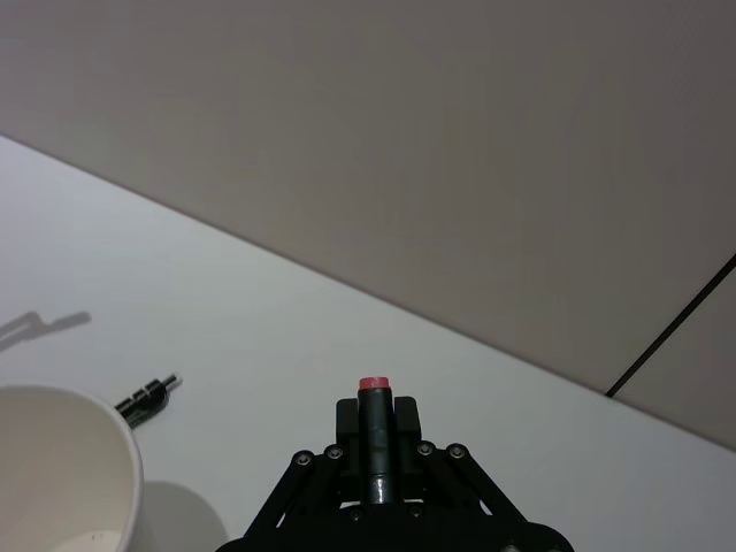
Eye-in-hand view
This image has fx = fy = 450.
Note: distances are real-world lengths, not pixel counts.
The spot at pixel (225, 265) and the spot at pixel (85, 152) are 19.3 centimetres apart.
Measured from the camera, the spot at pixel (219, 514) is 23.3 centimetres away.
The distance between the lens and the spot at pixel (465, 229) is 28.4 centimetres.
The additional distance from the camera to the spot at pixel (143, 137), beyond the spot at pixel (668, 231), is 13.6 centimetres.
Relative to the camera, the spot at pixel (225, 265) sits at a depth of 34.7 centimetres.
